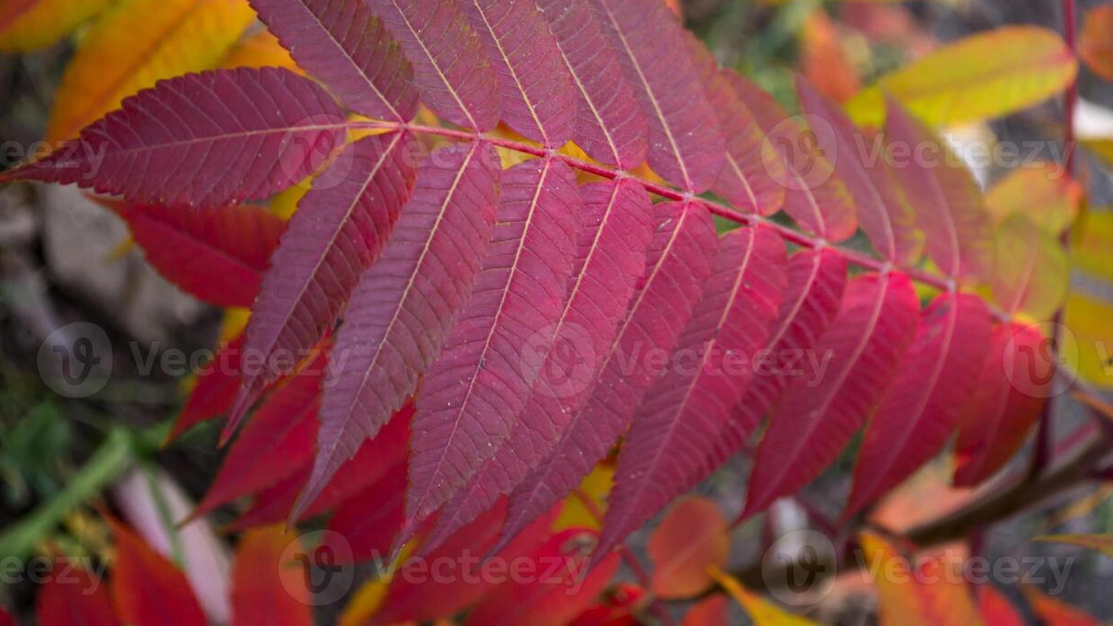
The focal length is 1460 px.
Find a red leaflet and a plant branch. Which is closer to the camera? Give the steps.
Red leaflet: pixel (406, 302), depth ~ 30.9 cm
Plant branch: pixel (677, 198), depth ~ 35.2 cm
Depths: 30.9 < 35.2
Closer: red leaflet
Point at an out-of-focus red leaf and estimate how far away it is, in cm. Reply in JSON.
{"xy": [924, 395], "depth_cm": 40.1}
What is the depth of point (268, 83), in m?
0.320
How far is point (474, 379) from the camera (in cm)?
31.2
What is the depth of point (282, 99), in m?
0.320
